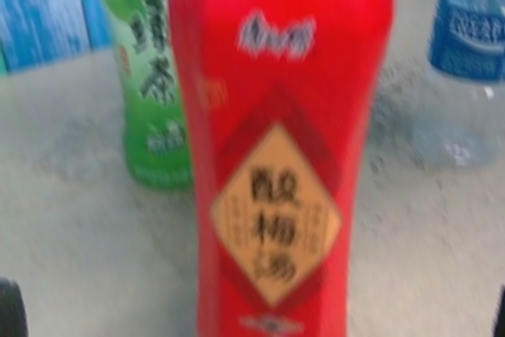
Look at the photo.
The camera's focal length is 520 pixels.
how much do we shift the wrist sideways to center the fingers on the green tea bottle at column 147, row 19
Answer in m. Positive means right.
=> -0.07
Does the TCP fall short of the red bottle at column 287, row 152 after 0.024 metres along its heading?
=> yes
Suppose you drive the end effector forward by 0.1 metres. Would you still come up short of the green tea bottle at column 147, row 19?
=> yes
